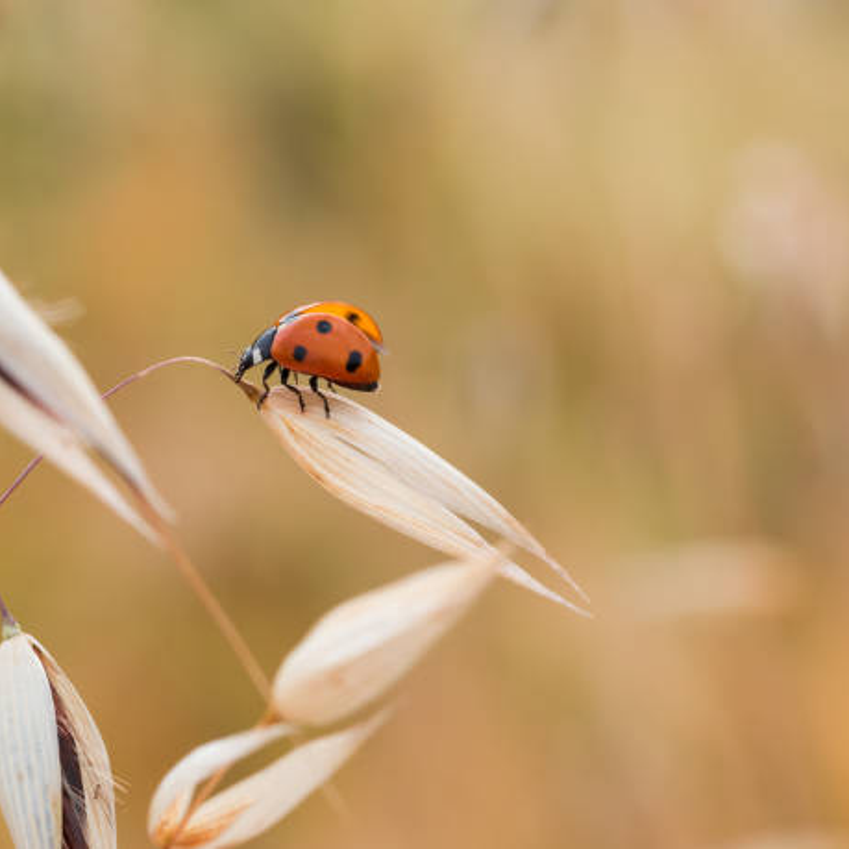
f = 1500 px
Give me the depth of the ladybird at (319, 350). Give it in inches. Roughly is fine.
3 inches or so.
